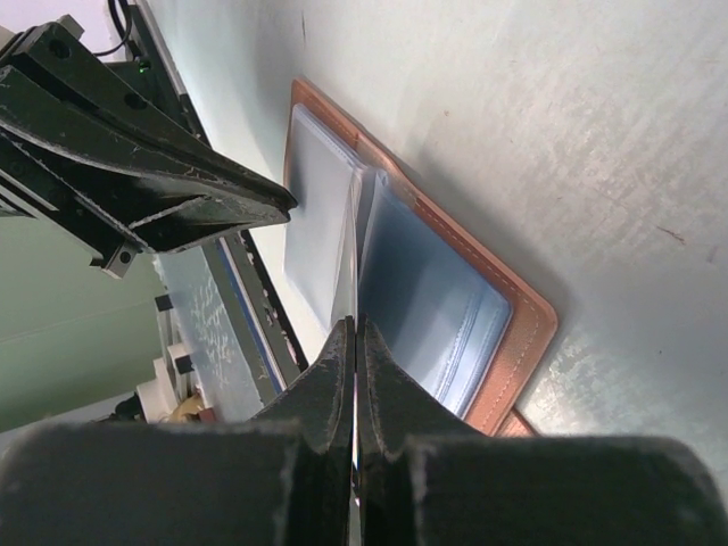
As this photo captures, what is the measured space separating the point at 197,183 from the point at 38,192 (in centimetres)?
6.7

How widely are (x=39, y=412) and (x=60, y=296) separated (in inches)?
23.30

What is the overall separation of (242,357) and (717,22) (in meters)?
0.42

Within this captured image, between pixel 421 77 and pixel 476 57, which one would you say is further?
pixel 421 77

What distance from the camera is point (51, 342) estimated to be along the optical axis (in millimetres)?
1728

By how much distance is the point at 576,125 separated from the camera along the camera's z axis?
4.20 inches

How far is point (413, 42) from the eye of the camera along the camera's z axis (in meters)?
0.15

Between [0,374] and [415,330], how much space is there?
2.05 meters

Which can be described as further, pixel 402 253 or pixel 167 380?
pixel 167 380

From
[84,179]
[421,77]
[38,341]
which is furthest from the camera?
[38,341]

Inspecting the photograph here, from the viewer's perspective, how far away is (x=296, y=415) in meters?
0.08

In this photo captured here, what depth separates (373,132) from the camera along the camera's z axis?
0.18m

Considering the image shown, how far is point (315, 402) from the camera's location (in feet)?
0.28

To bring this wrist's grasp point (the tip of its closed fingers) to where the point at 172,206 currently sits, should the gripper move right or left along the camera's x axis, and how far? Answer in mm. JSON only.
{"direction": "left", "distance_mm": 86}

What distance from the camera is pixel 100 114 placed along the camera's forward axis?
203mm

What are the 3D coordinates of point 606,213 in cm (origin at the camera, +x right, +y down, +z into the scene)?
(5.2, -1.3, 10.6)

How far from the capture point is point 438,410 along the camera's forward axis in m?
0.08

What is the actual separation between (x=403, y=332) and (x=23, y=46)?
0.620 ft

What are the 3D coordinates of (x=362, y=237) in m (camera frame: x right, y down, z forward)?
(-0.001, -0.013, 0.180)

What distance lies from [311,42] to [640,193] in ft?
0.49

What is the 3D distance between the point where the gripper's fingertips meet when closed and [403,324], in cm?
2.7

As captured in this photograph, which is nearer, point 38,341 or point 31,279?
point 31,279

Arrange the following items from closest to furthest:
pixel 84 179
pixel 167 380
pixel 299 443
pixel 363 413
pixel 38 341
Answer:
pixel 299 443
pixel 363 413
pixel 84 179
pixel 167 380
pixel 38 341

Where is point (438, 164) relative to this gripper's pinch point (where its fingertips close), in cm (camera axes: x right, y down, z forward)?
(2.5, -5.0, 0.1)

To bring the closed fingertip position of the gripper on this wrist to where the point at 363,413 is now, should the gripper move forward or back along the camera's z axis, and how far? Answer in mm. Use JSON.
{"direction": "back", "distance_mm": 70}

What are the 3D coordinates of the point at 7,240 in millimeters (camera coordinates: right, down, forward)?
(-1061, -97, 1440)

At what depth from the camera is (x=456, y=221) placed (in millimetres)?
149
